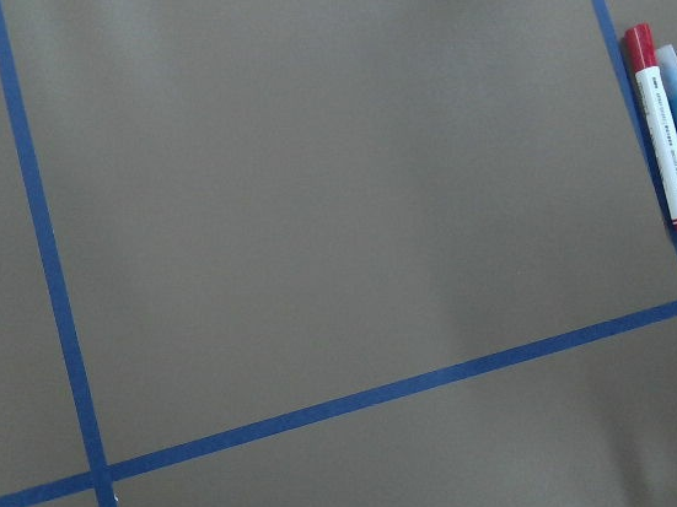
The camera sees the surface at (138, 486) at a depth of 33.6 centimeters.
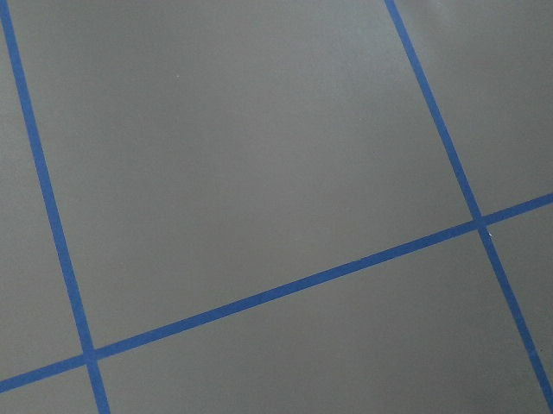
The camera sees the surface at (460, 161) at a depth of 42.5 centimeters.
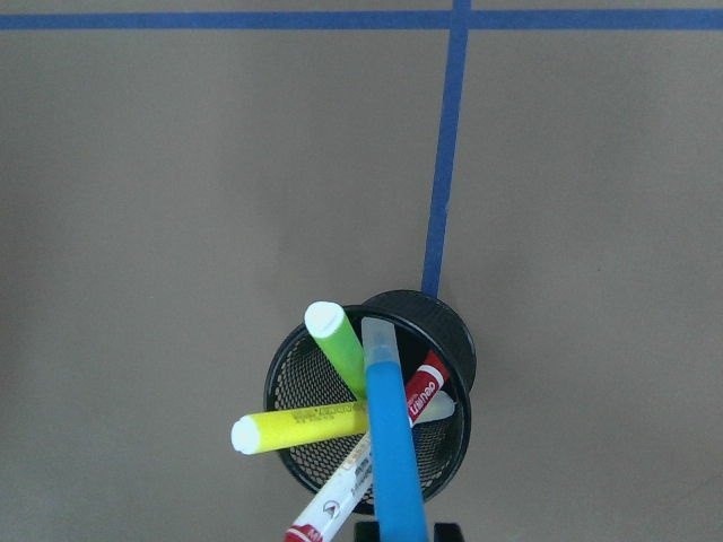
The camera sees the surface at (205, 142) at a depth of 33.3 centimeters.
